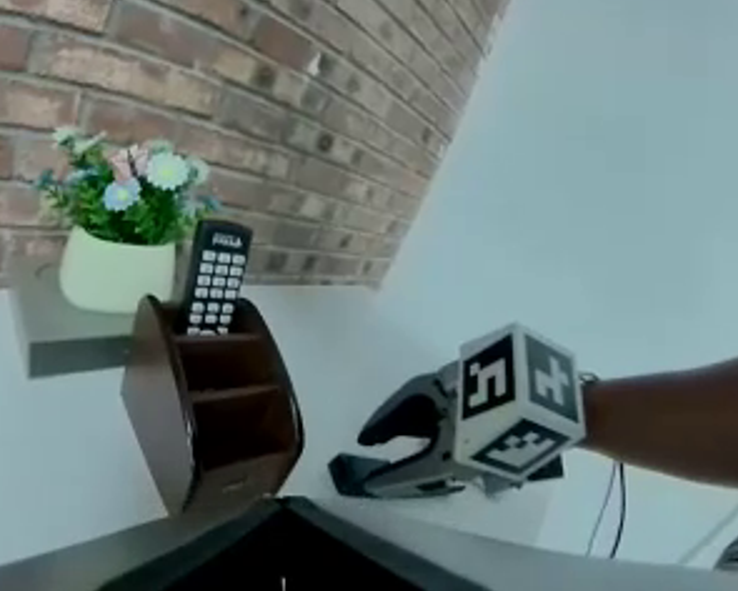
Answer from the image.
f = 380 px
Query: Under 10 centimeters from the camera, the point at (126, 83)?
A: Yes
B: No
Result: B
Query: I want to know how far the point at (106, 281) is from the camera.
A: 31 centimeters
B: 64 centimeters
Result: A
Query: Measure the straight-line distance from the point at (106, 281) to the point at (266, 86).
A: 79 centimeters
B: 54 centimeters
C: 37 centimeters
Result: C
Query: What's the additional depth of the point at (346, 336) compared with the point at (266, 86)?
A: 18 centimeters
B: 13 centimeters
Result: A
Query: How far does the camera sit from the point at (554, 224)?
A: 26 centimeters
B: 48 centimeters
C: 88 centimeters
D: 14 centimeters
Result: C
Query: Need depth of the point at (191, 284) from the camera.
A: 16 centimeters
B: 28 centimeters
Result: B
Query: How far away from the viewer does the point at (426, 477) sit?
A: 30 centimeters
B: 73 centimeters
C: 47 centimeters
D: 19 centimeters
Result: A
